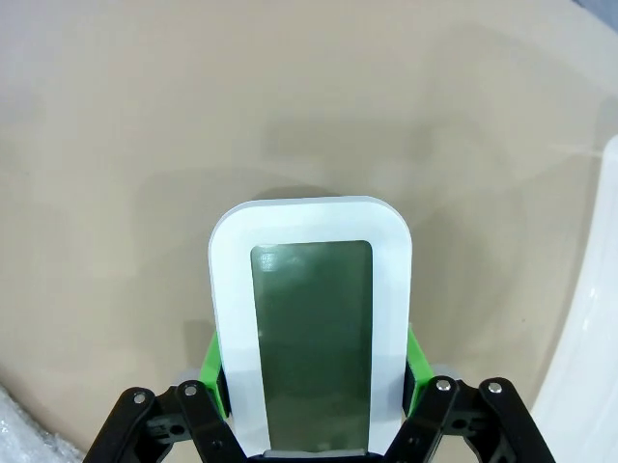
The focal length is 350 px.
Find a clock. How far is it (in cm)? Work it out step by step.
Position in the image: (311, 319)
Opposite edges: (216, 327), (407, 324)
Size in the image = √((407 − 216)² + (327 − 324)²) = 191 px
Real size ≈ 6.5 cm
Depth = focal length × real size ÷ size in the image = 350 × 6.5 ÷ 191 = 11.9 cm
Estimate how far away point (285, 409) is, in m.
0.12
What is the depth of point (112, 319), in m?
0.16
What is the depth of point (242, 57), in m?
0.15
